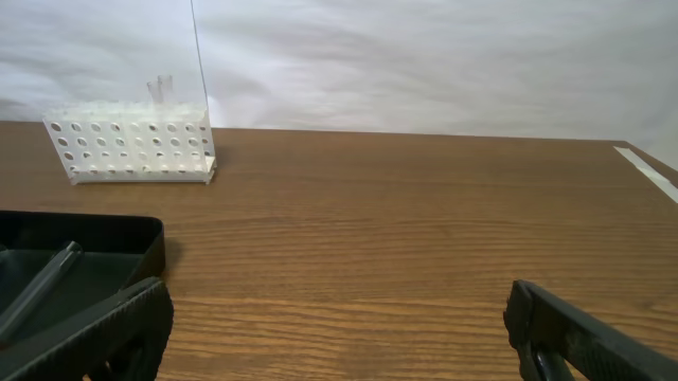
range to the stored tube near (x=42, y=277) from gripper tips - 13.3 in
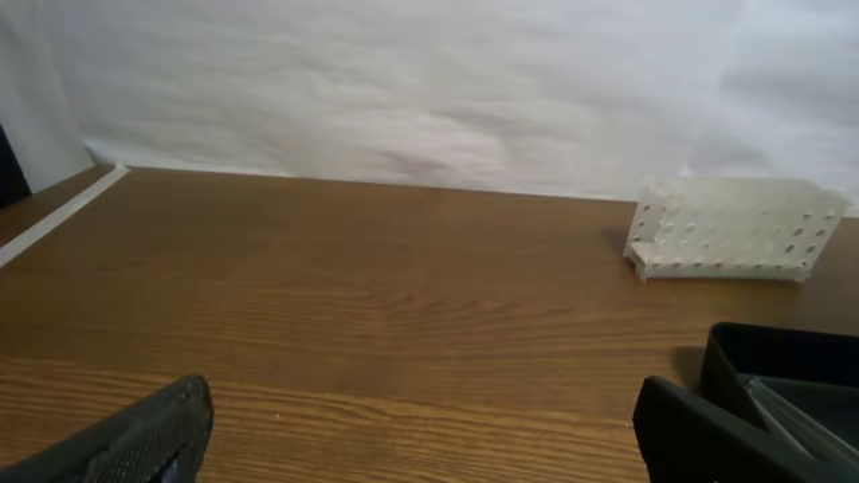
range to the tray near (x=787, y=352) from gripper tips - 14.1 in
